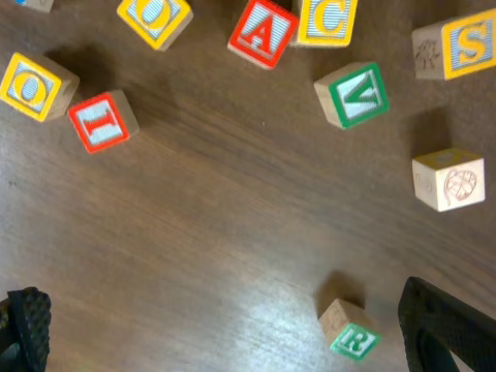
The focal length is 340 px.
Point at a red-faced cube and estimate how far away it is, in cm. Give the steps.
Location: (268, 24)
Endpoints: (240, 20), (286, 45)
Size in the image = √((286 − 240)² + (45 − 20)²) = 52 px
True size ≈ 2.9 cm
Depth = focal length × true size / size in the image = 340 × 2.9 / 52 = 19.0 cm
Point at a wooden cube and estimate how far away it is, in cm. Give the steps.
Location: (448, 171)
Endpoints: (443, 151), (456, 207)
Size in the image = √((456 − 443)² + (207 − 151)²) = 57 px
True size ≈ 3.9 cm
Depth = focal length × true size / size in the image = 340 × 3.9 / 57 = 23.3 cm
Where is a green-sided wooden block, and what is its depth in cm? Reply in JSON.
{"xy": [350, 89], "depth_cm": 19.7}
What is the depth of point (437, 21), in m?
0.211
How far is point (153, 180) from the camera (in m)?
0.250
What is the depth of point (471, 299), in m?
0.282
